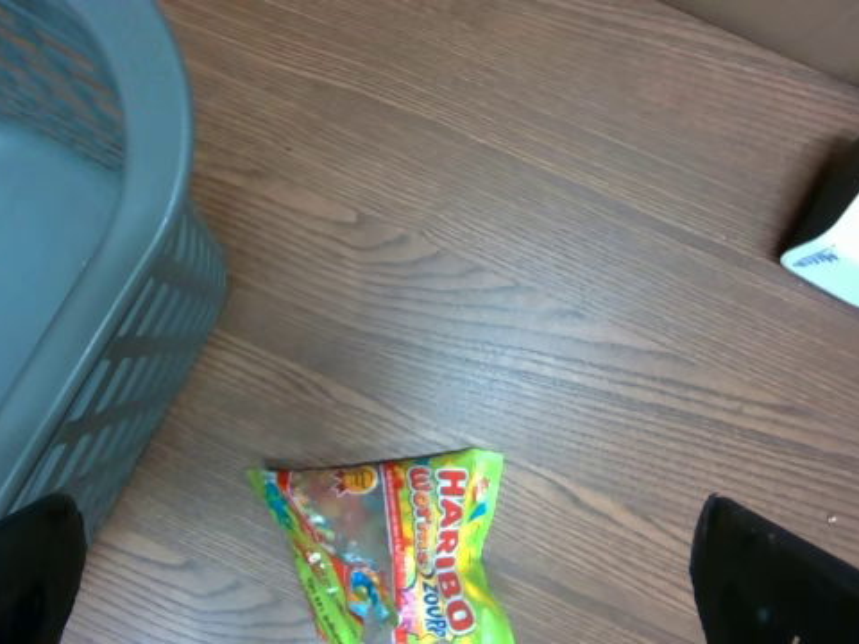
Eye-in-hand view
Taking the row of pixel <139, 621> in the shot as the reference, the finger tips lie above it.
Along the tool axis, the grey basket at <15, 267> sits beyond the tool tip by 335 mm.
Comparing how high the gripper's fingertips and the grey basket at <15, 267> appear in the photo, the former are lower.
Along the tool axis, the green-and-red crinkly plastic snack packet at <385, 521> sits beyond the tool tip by 220 mm.
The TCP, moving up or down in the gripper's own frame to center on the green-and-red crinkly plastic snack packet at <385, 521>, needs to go 216 mm down.
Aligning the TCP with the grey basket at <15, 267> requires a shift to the left.
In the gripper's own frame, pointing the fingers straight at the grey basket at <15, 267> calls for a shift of 277 mm left and 79 mm down.
